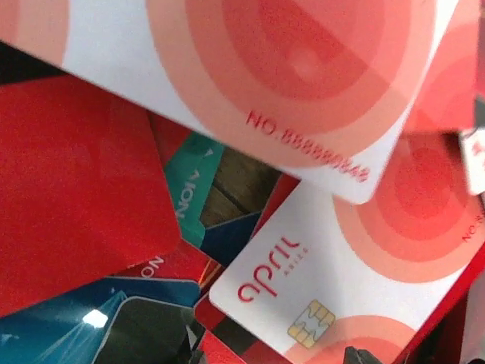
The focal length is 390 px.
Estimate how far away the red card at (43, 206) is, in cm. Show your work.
Physical size ≈ 3.5 cm
Opposite edges: (10, 85), (66, 290)
Size in the image = √((66 − 10)² + (290 − 85)²) = 213 px
Distance = focal length × physical size / size in the image = 390 × 3.5 / 213 = 6.4 cm
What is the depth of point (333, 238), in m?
0.10
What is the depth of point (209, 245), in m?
0.09
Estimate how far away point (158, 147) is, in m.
0.08
